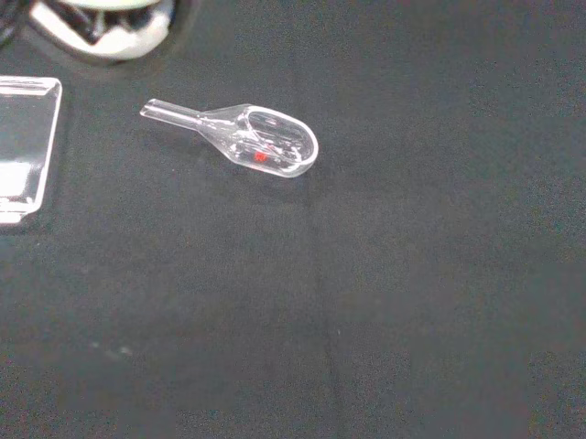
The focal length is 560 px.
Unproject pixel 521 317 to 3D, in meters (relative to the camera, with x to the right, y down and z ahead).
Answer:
(0.124, 0.054, 0.311)

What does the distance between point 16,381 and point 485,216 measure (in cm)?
27.0

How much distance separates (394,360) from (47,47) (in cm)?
29.4

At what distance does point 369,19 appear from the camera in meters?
0.437

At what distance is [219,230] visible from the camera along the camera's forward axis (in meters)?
0.311

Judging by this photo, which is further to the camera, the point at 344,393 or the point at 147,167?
the point at 147,167

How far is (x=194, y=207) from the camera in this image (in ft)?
1.040

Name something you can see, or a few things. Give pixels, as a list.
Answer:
- small clear scoop (261, 141)

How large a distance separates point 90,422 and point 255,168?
0.538 feet

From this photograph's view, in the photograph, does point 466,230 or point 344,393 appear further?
point 466,230

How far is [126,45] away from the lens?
0.374 meters

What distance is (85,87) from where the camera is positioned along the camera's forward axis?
0.354 m

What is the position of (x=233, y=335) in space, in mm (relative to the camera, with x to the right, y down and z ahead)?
(-31, 57, 279)

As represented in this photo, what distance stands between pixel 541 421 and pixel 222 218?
196 millimetres

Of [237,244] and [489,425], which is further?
[237,244]

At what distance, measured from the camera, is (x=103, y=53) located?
0.370 m

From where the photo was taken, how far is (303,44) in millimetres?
409

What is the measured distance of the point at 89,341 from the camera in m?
0.267
